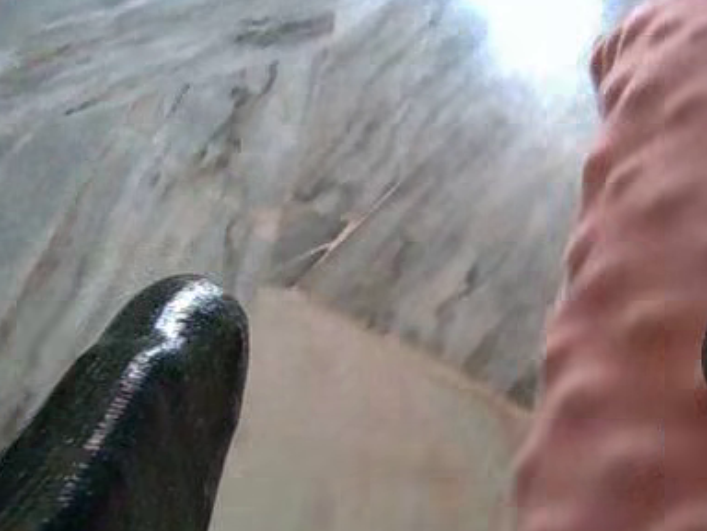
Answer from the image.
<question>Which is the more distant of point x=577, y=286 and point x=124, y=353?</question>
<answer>Point x=577, y=286</answer>
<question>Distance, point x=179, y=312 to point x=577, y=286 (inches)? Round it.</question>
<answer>4 inches</answer>
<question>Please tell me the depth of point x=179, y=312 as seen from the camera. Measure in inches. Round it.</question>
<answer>4 inches</answer>
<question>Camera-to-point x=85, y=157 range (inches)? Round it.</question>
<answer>42 inches</answer>
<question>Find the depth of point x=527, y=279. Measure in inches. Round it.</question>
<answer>24 inches</answer>
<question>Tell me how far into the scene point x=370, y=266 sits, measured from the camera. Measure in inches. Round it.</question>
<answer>28 inches</answer>
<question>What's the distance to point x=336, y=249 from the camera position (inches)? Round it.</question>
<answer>29 inches</answer>
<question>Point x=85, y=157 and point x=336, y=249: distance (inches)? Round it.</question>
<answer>20 inches</answer>
